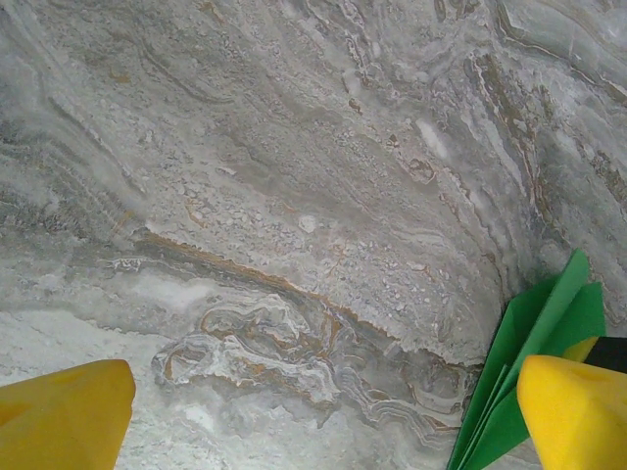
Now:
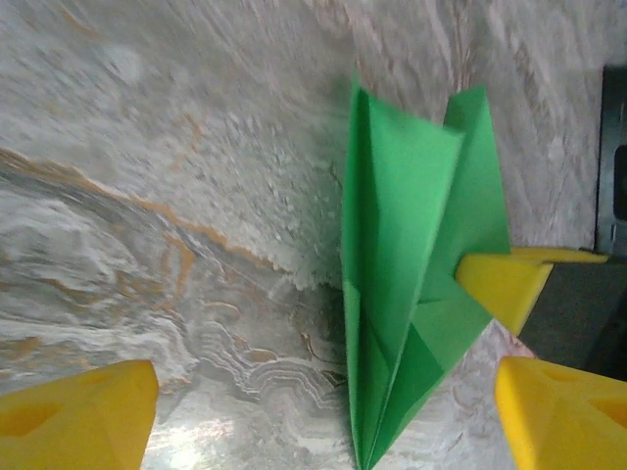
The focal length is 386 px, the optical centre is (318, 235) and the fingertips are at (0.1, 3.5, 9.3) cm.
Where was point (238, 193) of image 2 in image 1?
[364, 287]
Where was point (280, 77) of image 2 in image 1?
[389, 216]
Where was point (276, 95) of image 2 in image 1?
[387, 226]
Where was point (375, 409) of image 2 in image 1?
[467, 451]
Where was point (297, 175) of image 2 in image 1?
[401, 275]
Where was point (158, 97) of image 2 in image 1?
[322, 237]
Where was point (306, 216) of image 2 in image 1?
[408, 301]
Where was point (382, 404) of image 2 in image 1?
[472, 446]
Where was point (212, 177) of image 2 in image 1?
[349, 279]
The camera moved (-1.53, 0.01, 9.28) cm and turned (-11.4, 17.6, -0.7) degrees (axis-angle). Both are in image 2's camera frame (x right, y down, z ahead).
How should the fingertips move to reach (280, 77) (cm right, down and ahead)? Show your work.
Same point in image 1: (389, 216)
Lens distortion: small
With the camera's turn undone = (389, 216) rotated by (11.4, -17.6, 0.7) degrees = (270, 137)
Disparity in y = 137 - 77 = 60 px
Pixels from centre = 137 - 235 = -98 px
Depth = (focal length * move down - pixels from centre * move ahead) / disparity = (386 * 0.01 - (-98) * 9.28) / 60 = (3.86 - (-909.44)) / 60 = 913.3 / 60 = 15.2 cm
Right of the camera = (x - centre x) * depth / focal length = (280 - 318) * 15.2 / 386 = -1.5 cm
Down from the camera = (y - centre y) * depth / focal length = (77 - 235) * 15.2 / 386 = -6.2 cm
From the fingertips = (right, down, depth) - fingertips = (-1.5, -6.2, 15.2) - (0.1, 3.5, 9.3) = (-1.6, -9.7, 5.9) cm
Is that point where the fingertips would close? no
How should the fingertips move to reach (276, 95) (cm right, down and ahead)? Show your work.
Same point in image 1: (387, 226)
Lens distortion: small
With the camera's turn undone = (387, 226) rotated by (11.4, -17.6, 0.7) degrees = (268, 148)
Disparity in y = 148 - 95 = 53 px
Pixels from centre = 148 - 235 = -87 px
Depth = (focal length * move down - pixels from centre * move ahead) / disparity = (386 * 0.01 - (-87) * 9.28) / 53 = (3.86 - (-807.36)) / 53 = 811.22 / 53 = 15.3 cm
Right of the camera = (x - centre x) * depth / focal length = (276 - 318) * 15.3 / 386 = -1.7 cm
Down from the camera = (y - centre y) * depth / focal length = (95 - 235) * 15.3 / 386 = -5.5 cm
From the fingertips = (right, down, depth) - fingertips = (-1.7, -5.5, 15.3) - (0.1, 3.5, 9.3) = (-1.8, -9.0, 6.0) cm
Is that point where the fingertips would close? no
